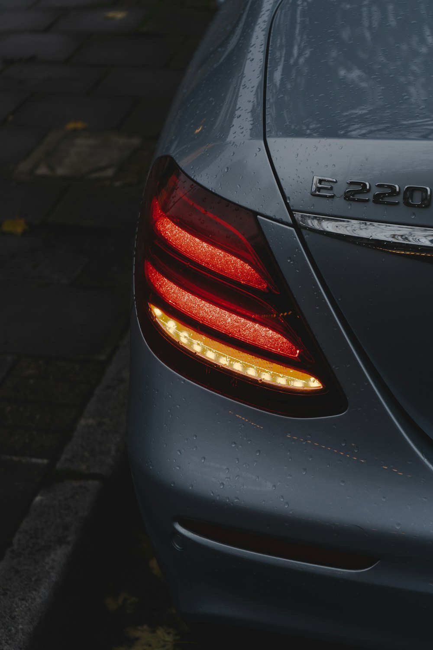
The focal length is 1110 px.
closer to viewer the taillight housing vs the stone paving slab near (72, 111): taillight housing
